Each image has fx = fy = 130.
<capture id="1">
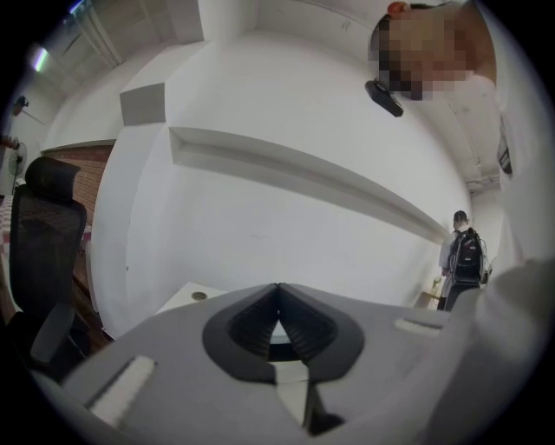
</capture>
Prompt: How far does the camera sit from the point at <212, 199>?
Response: Looks like 69.2 cm.

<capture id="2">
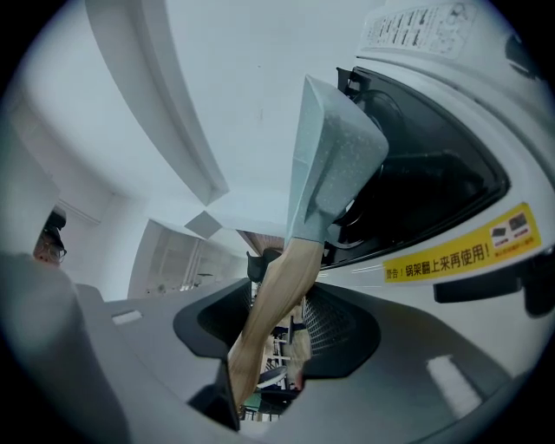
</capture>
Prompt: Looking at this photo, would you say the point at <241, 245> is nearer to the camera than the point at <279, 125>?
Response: No.

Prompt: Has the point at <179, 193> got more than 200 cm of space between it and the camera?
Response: No.

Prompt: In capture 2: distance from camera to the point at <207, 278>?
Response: The depth is 409.3 cm.

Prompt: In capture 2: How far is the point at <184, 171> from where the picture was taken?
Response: I'd estimate 67.1 cm.

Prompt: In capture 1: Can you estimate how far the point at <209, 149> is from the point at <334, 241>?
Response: ~98.4 cm

